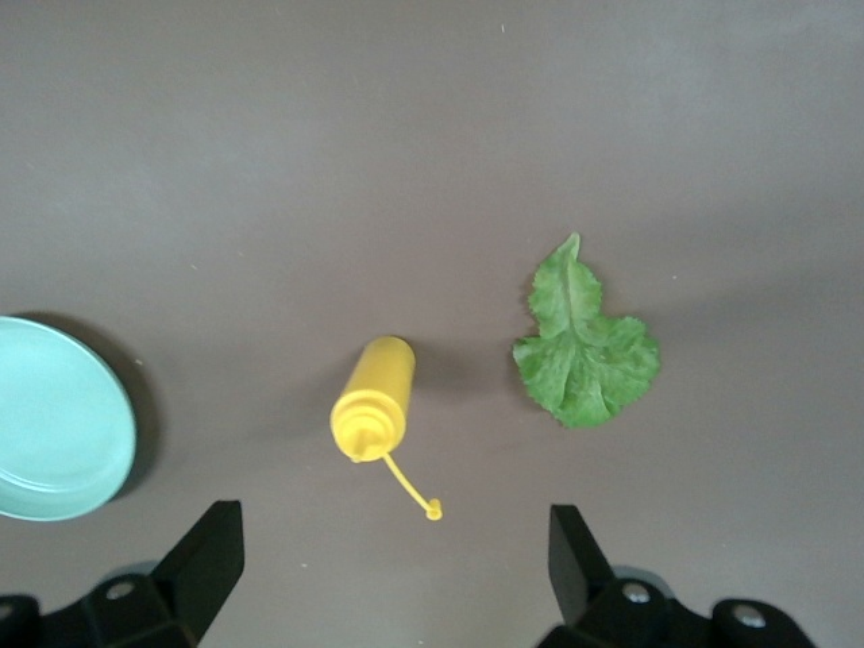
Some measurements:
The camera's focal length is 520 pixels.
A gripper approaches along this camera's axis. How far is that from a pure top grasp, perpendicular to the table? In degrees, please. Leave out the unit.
15
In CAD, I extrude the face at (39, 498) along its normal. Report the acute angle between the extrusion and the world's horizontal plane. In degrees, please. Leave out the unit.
55
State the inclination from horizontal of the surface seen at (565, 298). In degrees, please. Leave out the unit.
18
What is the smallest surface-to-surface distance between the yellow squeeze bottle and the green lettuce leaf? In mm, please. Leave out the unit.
85
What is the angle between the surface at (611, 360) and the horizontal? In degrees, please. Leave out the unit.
4
